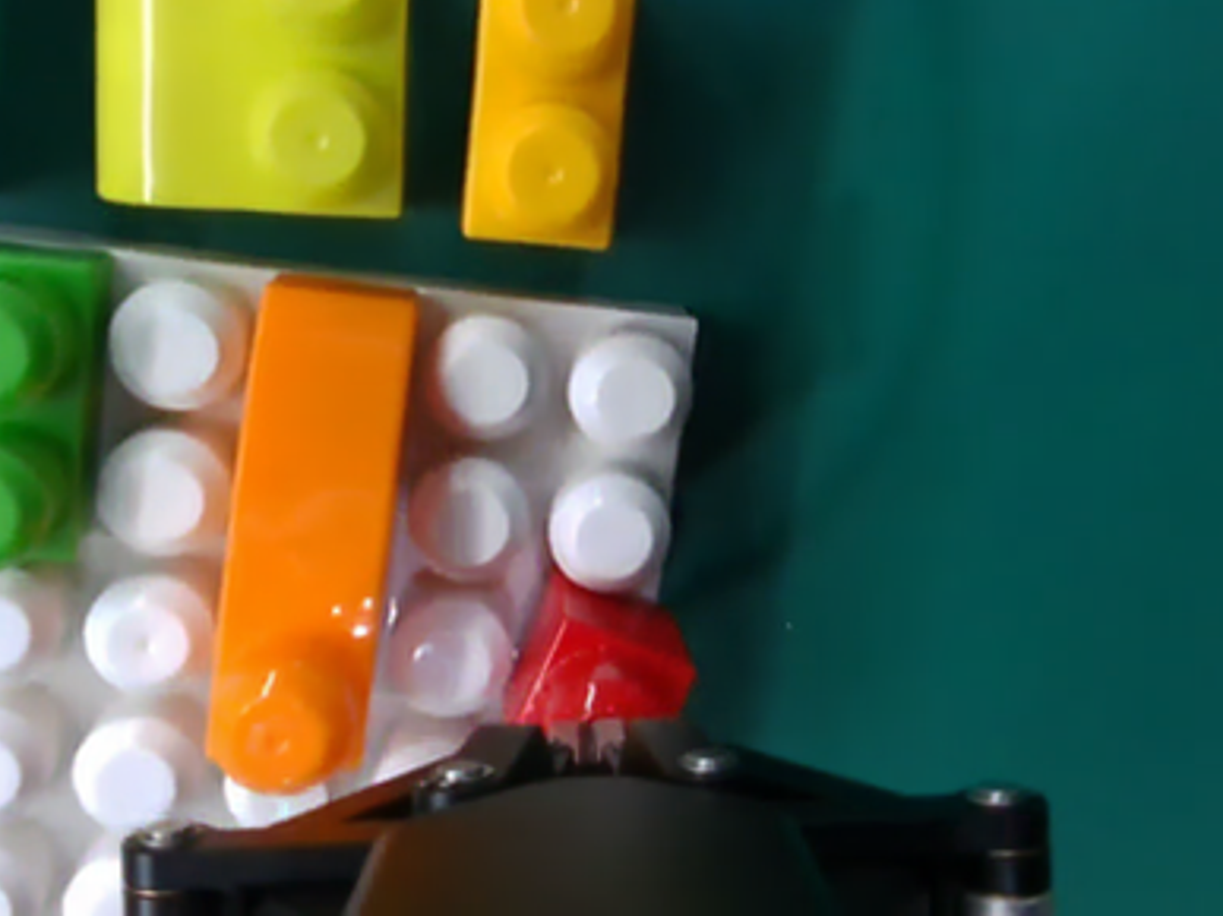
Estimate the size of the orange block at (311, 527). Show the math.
Real span ~ 10.2 cm
Endpoints: (278, 791), (342, 283)
Span in pixels = sqrt((342 - 278)**2 + (791 - 283)**2) = 512 px
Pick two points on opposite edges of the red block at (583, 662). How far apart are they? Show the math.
Real span ~ 3.7 cm
Endpoints: (524, 643), (686, 697)
Span in pixels = sqrt((686 - 524)**2 + (697 - 643)**2) = 171 px
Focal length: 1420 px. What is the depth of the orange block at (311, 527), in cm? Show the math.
Depth = focal length * real span / span in pixels = 1420 * 10.2 / 512 = 28.3 cm
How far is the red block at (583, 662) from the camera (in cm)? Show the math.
Depth = focal length * real span / span in pixels = 1420 * 3.7 / 171 = 30.7 cm
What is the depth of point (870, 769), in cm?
37.8
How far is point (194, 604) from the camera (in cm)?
31.1
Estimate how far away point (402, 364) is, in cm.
29.2
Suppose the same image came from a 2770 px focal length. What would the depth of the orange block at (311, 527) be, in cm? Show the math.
Depth = focal length * real span / span in pixels = 2770 * 10.2 / 512 = 55.2 cm
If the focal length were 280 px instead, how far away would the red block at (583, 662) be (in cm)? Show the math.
Depth = focal length * real span / span in pixels = 280 * 3.7 / 171 = 6.1 cm
